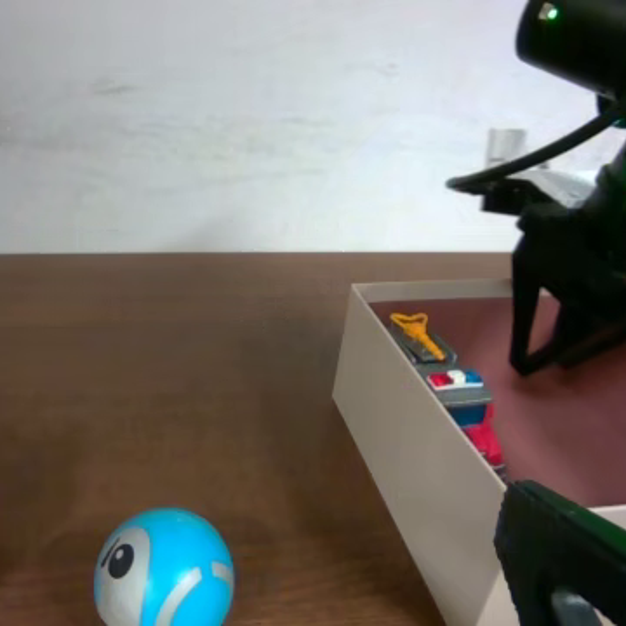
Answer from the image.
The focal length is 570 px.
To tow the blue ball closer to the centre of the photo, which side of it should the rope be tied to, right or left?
right

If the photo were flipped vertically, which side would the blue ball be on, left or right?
left

